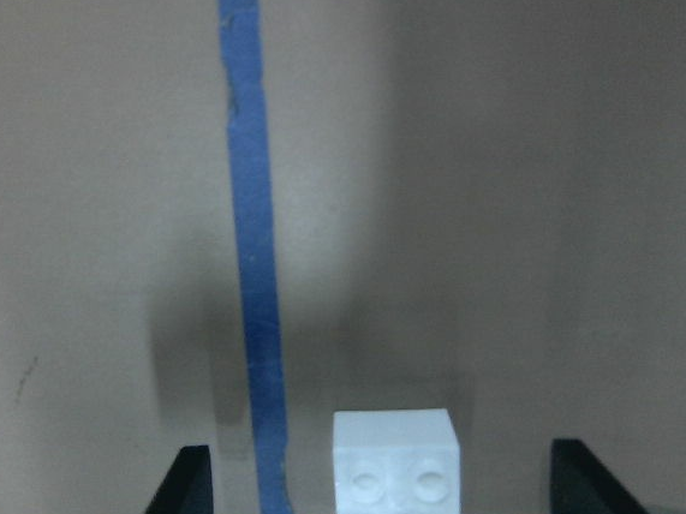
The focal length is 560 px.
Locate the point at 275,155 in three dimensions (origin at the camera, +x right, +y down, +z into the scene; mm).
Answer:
(-17, -26, 144)

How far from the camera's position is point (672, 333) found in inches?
6.02

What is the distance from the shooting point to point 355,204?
0.482 ft

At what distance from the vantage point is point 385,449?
14.1 cm

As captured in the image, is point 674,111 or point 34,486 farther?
point 34,486

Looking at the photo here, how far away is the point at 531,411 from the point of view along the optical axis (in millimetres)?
159

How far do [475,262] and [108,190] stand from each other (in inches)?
3.91

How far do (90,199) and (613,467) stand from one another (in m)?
0.17

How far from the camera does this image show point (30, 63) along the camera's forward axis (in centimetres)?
14.0

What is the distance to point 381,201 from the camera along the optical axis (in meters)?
0.15

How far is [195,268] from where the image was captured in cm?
15.1

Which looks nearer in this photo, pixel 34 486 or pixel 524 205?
pixel 524 205

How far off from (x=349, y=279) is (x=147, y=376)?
0.212 feet

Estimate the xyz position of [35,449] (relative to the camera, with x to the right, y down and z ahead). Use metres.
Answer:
(-0.092, 0.058, 0.164)

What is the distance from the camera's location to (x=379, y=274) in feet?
0.49

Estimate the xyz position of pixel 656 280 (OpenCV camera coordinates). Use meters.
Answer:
(0.083, 0.006, 0.150)

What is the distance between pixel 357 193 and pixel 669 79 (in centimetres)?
8.2

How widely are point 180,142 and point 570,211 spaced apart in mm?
103

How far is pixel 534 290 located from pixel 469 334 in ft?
0.07

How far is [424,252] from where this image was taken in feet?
0.49
